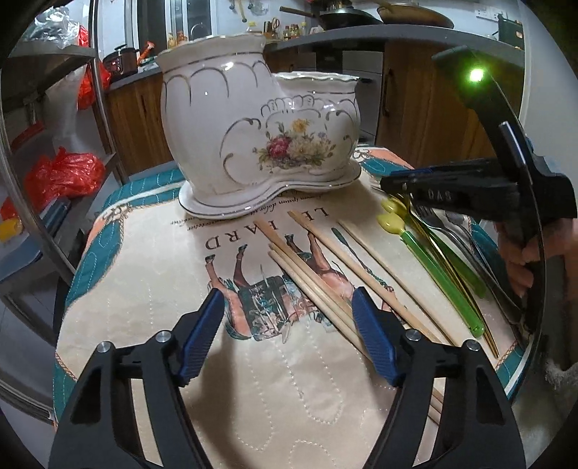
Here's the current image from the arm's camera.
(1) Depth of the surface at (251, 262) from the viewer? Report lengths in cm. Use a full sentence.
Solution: The surface at (251, 262) lies at roughly 16.0 cm from the camera.
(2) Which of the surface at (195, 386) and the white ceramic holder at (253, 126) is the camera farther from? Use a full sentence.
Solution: Given the surface at (195, 386) and the white ceramic holder at (253, 126), the farther one from the lens is the white ceramic holder at (253, 126).
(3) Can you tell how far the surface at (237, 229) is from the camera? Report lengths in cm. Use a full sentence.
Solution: The surface at (237, 229) appears at a camera distance of 18.5 cm.
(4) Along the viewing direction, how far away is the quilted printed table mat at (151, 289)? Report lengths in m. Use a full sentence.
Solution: Measured from the camera, the quilted printed table mat at (151, 289) is 0.140 m away.
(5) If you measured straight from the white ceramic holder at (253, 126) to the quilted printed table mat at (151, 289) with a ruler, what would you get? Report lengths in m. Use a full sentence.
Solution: The quilted printed table mat at (151, 289) lies at a distance from the white ceramic holder at (253, 126) of about 0.136 m.
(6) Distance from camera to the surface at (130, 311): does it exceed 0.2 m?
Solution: No
